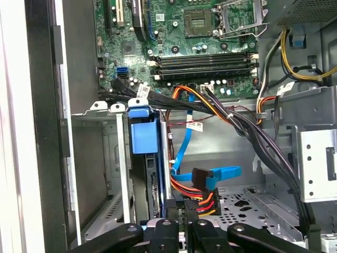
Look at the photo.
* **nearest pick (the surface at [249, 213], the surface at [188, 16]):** the surface at [249, 213]
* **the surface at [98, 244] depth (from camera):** 9.4 centimetres
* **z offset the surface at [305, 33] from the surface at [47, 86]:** 16.0 centimetres
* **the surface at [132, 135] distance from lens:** 17.9 centimetres
